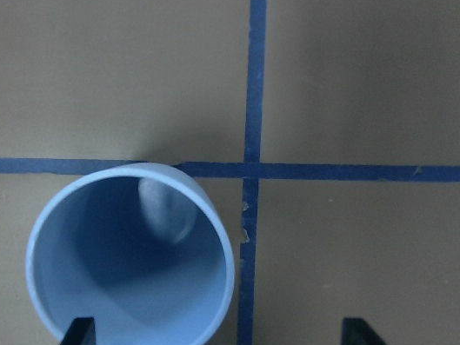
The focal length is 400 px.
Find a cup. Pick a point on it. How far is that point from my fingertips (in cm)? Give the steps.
Where the fingertips would meet: pixel (215, 327), depth ~ 16.0 cm
Cup: pixel (130, 250), depth ~ 24.7 cm
Forward = object depth - fingertip depth = 24.7 - 16.0 = 8.7 cm
Right of the fingertips ~ -4.5 cm
Down from the fingertips ~ -1.6 cm
Distance = sqrt(forward**2 + right**2 + down**2) = sqrt(8.7**2 + (-4.5)**2 + (-1.6)**2) = 9.9 cm
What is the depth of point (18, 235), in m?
0.262
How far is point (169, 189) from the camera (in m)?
0.250
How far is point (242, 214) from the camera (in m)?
0.254
